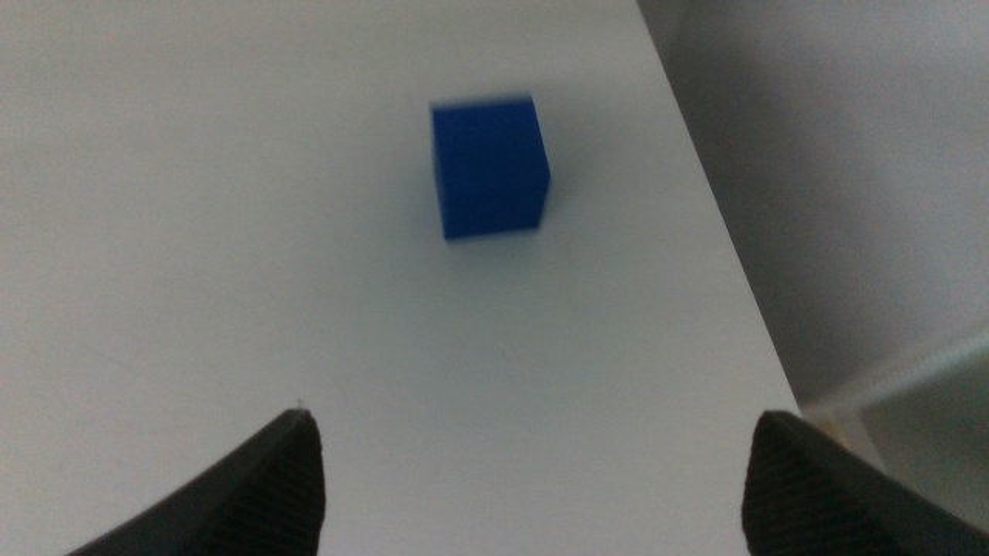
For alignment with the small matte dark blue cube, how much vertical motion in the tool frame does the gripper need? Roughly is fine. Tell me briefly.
Around 16 mm up, I think.

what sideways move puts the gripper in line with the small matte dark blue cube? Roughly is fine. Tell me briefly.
Just about 9 mm left.

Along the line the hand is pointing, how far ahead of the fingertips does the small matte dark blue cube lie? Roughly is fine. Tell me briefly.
The small matte dark blue cube: 220 mm.

